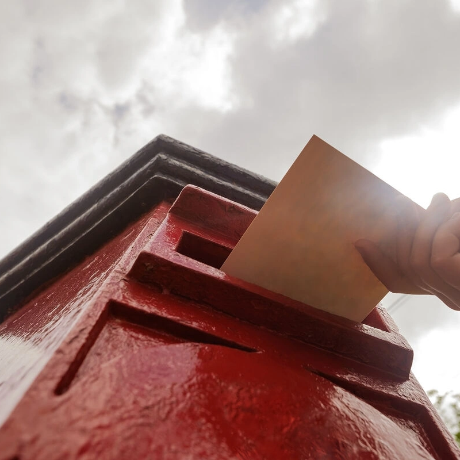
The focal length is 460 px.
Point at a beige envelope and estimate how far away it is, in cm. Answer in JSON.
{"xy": [319, 234], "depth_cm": 33.8}
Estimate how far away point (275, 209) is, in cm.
32.6
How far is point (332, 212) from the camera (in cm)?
33.1
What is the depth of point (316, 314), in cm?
35.5
